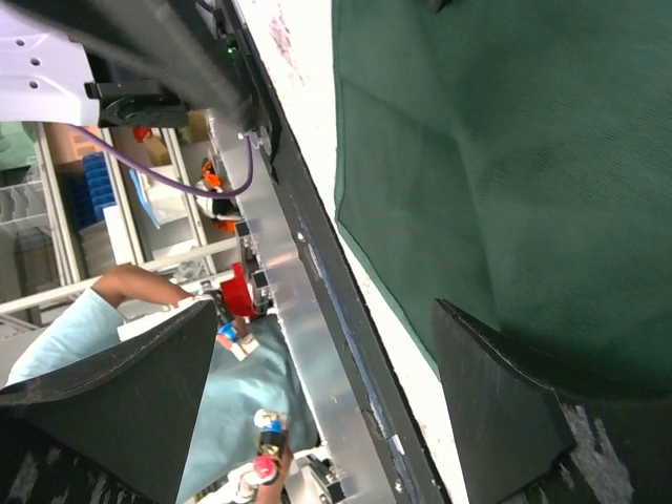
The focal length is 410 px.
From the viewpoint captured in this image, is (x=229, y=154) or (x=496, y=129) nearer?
(x=496, y=129)

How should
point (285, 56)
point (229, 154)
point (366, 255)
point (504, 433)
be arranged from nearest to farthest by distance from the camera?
point (504, 433) → point (366, 255) → point (285, 56) → point (229, 154)

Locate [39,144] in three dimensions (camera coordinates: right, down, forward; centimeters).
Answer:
(-156.0, -57.2, 212.1)

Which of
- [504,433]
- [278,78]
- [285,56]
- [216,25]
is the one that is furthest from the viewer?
[216,25]

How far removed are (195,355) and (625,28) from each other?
135 mm

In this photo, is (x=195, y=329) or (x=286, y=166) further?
(x=286, y=166)

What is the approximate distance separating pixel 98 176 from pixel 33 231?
0.41 m

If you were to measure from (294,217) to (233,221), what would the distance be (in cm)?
190.7

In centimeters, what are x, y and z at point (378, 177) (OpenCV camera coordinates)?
(2.0, -3.8, 20.8)

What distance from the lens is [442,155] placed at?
6.00 inches

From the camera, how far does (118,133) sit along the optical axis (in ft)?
7.60

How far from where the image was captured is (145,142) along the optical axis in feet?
7.65

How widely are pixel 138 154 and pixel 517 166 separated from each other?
2565 millimetres

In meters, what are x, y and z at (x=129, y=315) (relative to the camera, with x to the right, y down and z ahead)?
(-0.532, 0.156, 1.041)

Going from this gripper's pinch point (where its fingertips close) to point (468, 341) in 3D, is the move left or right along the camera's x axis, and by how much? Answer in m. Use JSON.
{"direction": "right", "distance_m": 0.039}

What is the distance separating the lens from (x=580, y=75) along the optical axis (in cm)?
9.4

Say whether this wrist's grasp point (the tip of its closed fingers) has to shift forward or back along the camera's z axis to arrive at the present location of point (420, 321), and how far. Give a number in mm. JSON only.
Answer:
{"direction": "forward", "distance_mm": 64}

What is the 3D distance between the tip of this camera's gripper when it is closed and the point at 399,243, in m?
0.07

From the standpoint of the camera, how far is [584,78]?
0.307 ft

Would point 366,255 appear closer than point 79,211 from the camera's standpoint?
Yes

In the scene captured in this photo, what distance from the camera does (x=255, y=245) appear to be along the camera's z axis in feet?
2.70

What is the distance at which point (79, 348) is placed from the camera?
3.087 ft

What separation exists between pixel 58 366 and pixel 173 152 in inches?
62.96

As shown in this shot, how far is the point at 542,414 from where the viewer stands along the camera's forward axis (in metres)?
0.07

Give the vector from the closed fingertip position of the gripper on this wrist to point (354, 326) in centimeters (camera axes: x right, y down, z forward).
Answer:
(1.9, 4.1, 20.3)

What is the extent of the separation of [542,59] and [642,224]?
1.84 inches

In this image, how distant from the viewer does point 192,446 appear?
0.96m
